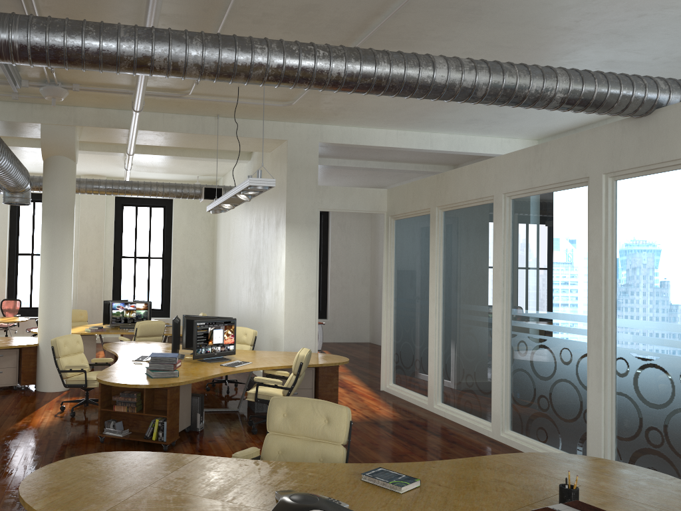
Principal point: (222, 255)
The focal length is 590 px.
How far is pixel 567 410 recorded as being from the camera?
607cm

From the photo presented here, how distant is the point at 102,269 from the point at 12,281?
241cm

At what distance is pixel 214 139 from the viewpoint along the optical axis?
32.2 feet

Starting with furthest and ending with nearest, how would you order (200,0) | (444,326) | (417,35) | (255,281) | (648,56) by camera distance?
(255,281)
(444,326)
(648,56)
(417,35)
(200,0)

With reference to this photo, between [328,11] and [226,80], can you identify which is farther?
[328,11]

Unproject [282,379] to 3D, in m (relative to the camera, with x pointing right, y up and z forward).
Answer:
(0.81, -1.69, 8.03)

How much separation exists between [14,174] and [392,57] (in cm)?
683

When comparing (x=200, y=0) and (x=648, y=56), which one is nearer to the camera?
(x=200, y=0)

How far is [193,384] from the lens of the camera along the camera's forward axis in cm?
1014

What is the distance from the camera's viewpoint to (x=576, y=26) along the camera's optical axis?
230 inches

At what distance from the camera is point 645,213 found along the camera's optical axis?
207 inches

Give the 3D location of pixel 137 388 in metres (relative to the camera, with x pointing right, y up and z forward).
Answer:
(-0.96, -1.51, 6.68)

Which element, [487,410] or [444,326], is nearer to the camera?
[487,410]

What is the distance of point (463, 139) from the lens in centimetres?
1033

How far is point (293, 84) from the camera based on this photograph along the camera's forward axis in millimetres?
4547

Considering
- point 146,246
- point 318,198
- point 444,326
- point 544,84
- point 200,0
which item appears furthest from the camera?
point 146,246

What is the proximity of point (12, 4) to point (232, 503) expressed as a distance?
496 cm

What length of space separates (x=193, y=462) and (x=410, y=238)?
6.71 meters

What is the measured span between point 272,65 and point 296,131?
546 centimetres

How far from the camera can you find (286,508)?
2.79 m

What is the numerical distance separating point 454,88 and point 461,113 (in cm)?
472

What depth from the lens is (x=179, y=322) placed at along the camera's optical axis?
816 cm

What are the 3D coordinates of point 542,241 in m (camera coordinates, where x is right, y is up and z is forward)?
(3.52, 0.16, 6.50)
